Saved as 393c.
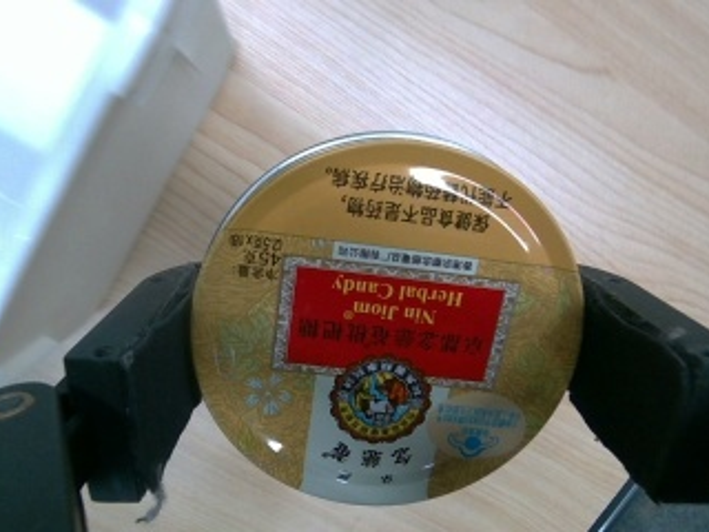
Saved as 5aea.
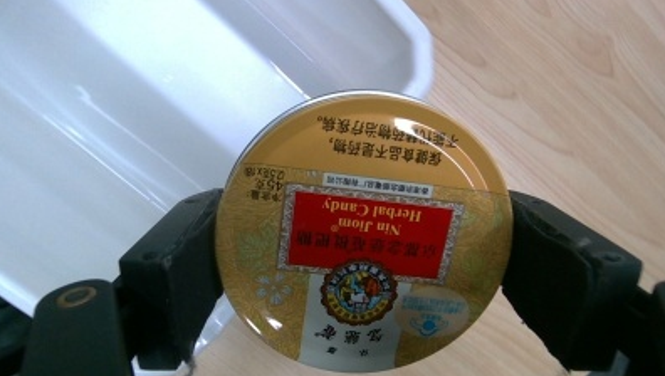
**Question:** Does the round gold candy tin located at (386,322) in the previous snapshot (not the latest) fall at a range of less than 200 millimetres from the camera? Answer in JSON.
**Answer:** {"value": true}

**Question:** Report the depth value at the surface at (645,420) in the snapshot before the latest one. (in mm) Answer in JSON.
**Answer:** {"value_mm": 74}

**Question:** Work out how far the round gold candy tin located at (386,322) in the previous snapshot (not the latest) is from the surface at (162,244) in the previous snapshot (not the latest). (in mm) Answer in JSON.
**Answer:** {"value_mm": 171}

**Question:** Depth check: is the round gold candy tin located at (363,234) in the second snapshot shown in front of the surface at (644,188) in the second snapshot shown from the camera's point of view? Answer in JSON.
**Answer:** {"value": true}

